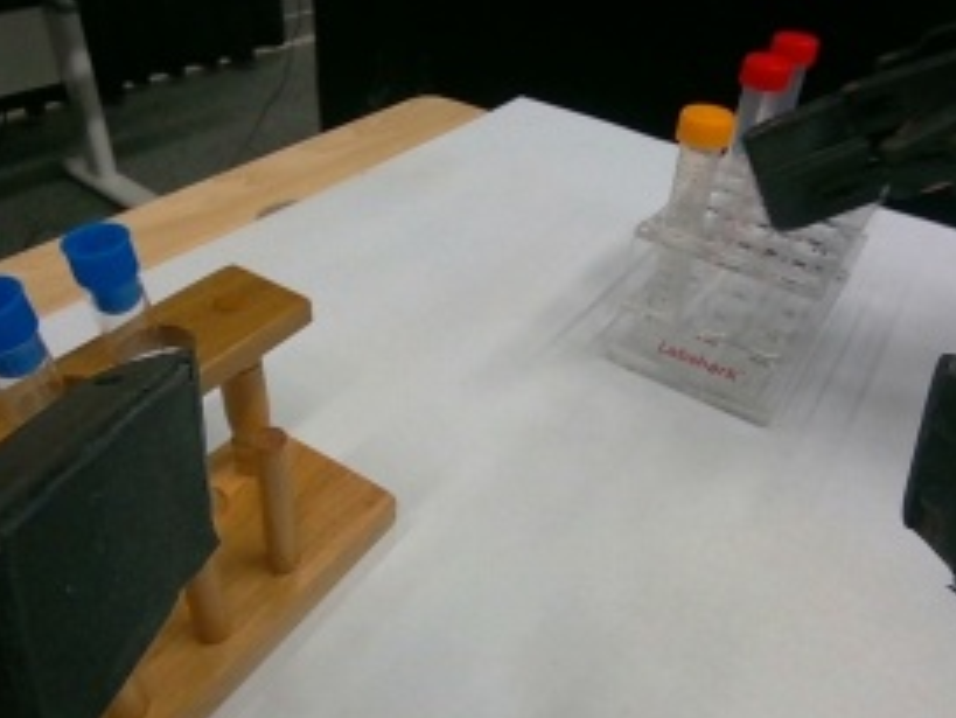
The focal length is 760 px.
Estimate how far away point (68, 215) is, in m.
1.65
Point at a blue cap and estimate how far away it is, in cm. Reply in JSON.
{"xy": [96, 246], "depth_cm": 19.2}
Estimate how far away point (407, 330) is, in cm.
37.4
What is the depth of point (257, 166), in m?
0.55
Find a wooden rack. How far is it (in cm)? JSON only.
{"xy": [292, 530], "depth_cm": 23.5}
